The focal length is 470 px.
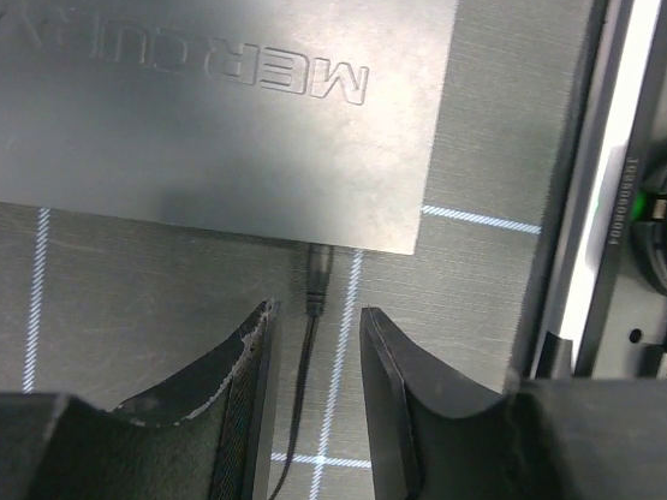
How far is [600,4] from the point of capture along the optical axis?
0.176m

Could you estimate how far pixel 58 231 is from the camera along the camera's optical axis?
158mm

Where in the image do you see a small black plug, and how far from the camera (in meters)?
[319,277], 0.173 meters

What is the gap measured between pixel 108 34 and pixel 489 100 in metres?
0.128

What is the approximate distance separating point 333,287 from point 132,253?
7.2 centimetres

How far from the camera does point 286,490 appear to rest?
185 mm

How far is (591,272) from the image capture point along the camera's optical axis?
0.186 m

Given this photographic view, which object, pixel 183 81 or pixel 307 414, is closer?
pixel 183 81

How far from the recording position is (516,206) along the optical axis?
0.599ft

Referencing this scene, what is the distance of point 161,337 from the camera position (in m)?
0.168

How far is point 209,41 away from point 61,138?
0.050 metres

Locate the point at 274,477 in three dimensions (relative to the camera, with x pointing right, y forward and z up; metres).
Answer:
(-0.023, 0.183, -0.090)

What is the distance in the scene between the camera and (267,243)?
169 millimetres

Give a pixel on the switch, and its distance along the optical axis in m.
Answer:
[185,99], 0.135 m

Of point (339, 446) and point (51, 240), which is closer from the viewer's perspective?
point (51, 240)

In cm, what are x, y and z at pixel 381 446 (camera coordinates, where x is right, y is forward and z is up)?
(1.0, 9.7, -4.1)

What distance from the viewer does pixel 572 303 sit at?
0.617ft

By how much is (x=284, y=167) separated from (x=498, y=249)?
0.304ft

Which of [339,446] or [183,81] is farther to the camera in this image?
[339,446]
